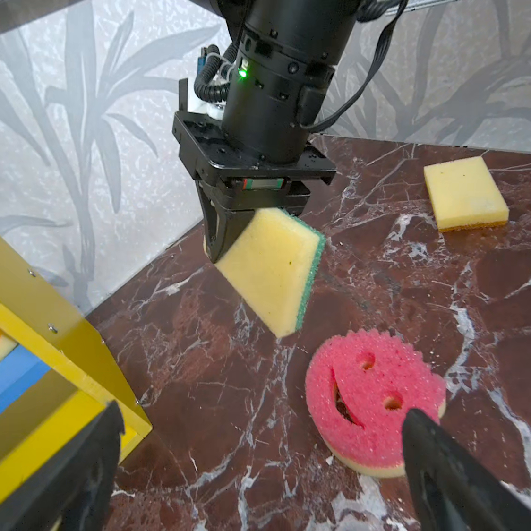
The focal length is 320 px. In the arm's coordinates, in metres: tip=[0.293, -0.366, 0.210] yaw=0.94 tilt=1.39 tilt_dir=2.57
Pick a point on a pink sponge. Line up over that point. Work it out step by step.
Pink sponge: pixel (358, 387)
Going straight down, the gripper lands: below the picture
Error right in the picture ≈ 0.030 m
Error up in the picture ≈ 0.094 m
Picture right, in the arm's axes = (cos(yaw), sin(yaw)) = (cos(0.94), sin(0.94)) = (0.590, 0.808)
Picture up, in the arm's axes = (-sin(yaw), cos(yaw)) = (-0.808, 0.590)
Move = error right × picture right + error up × picture up = 0.030 × (0.590, 0.808) + 0.094 × (-0.808, 0.590) = (-0.058, 0.080) m
Goal = tip + move = (0.293, -0.366) + (-0.058, 0.080) = (0.235, -0.286) m
Distance to move = √((-0.058)² + 0.080²) = 0.099 m
Lined up already (within 0.02 m)? 0.099 ≥ 0.02, so no
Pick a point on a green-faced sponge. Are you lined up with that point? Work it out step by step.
Green-faced sponge: pixel (268, 269)
Going straight down, the gripper lands: below the picture
Error right in the picture ≈ -0.006 m
Error up in the picture ≈ 0.112 m
Picture right, in the arm's axes = (cos(yaw), sin(yaw)) = (cos(0.94), sin(0.94)) = (0.590, 0.808)
Picture up, in the arm's axes = (-sin(yaw), cos(yaw)) = (-0.808, 0.590)
Move = error right × picture right + error up × picture up = -0.006 × (0.590, 0.808) + 0.112 × (-0.808, 0.590) = (-0.094, 0.061) m
Goal = tip + move = (0.293, -0.366) + (-0.094, 0.061) = (0.199, -0.305) m
Distance to move = √((-0.094)² + 0.061²) = 0.112 m
Lined up (within 0.02 m)? 0.112 ≥ 0.02, so no
